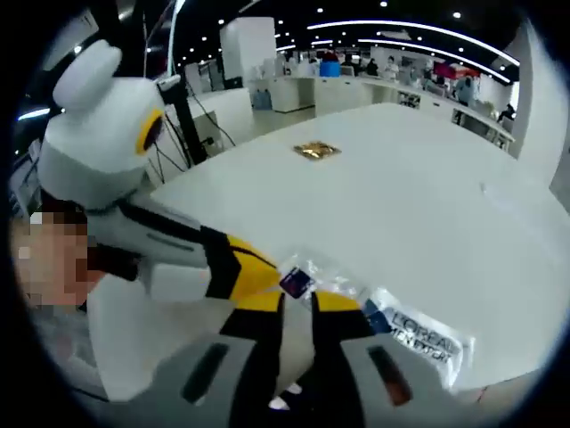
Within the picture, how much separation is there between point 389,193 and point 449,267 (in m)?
0.118

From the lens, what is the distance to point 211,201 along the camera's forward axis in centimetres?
22.8

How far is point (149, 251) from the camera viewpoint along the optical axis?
0.061m

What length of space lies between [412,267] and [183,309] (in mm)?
206

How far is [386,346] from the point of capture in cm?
4.9

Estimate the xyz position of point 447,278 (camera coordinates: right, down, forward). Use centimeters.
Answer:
(14.0, 6.4, 12.0)

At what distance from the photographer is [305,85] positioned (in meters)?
2.983

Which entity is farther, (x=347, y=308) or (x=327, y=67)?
(x=327, y=67)

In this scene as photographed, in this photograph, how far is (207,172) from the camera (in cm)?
28.9

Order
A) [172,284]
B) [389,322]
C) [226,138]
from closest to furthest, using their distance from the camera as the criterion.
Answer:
[172,284] < [389,322] < [226,138]

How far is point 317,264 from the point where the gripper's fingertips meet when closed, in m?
0.027

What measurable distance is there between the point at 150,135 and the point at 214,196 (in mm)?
165

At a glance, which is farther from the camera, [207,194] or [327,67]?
[327,67]

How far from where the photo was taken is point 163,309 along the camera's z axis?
12.0 cm

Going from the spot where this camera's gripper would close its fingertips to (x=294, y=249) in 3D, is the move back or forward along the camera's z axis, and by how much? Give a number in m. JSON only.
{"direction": "forward", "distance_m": 0.038}

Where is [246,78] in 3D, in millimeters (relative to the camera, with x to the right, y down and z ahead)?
(-1041, -2806, 3181)

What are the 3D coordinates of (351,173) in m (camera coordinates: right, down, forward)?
(0.078, -0.050, 0.248)

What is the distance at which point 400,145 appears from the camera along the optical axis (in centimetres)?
31.6

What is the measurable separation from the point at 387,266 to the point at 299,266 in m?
0.077

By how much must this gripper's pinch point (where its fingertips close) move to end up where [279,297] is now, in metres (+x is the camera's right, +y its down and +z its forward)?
(-0.020, -0.005, -0.030)

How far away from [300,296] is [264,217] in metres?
0.096

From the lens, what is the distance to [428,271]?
130 millimetres

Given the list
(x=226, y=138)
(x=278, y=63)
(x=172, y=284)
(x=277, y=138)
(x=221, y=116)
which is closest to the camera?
(x=172, y=284)

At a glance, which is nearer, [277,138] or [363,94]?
[277,138]

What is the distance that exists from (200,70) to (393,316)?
5.727 meters

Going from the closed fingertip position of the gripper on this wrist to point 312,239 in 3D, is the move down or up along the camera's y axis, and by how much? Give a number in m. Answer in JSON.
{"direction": "up", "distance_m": 0.027}

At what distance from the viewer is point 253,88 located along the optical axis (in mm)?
3395
